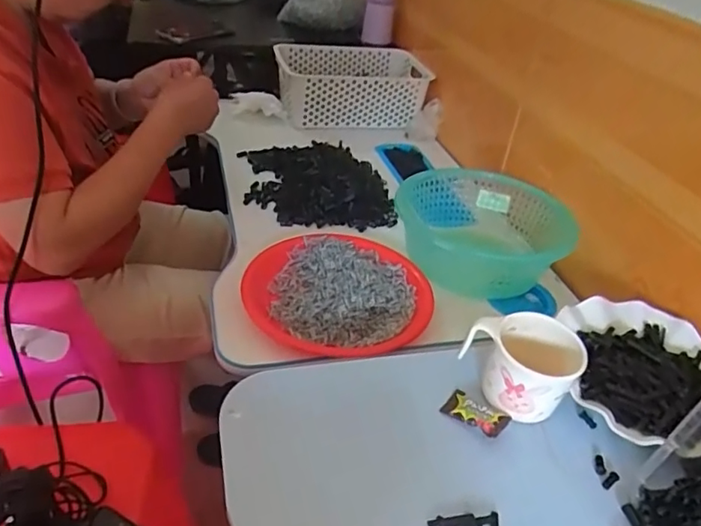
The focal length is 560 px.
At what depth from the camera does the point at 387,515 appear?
1.372 feet

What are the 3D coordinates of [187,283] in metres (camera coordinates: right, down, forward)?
(-0.279, 0.035, 0.955)

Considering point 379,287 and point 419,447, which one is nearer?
point 419,447

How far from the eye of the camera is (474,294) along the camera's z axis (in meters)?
0.757

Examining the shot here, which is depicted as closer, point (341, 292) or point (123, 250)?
point (341, 292)

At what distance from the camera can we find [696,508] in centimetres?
41.5

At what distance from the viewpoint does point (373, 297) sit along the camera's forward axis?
67.8cm

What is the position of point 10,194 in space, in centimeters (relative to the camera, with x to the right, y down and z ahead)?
(-41.0, -8.3, 67.1)

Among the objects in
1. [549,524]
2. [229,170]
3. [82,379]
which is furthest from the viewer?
[229,170]

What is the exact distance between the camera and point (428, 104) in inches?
43.07

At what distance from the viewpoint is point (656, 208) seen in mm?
646

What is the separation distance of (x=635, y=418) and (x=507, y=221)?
42.2cm

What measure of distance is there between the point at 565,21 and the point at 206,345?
0.727m

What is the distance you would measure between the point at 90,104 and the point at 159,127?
0.331 metres

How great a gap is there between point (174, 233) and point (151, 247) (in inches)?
1.95

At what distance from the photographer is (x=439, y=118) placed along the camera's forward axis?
1.113 meters

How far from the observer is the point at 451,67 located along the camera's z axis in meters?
1.056

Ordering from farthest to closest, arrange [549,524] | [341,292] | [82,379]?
1. [82,379]
2. [341,292]
3. [549,524]

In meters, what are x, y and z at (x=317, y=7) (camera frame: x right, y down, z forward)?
(-0.076, -0.579, 1.267)

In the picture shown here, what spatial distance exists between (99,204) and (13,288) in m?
0.156

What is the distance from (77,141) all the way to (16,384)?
408mm

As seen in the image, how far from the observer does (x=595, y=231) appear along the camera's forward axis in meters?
0.720

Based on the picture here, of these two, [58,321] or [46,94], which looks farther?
[46,94]
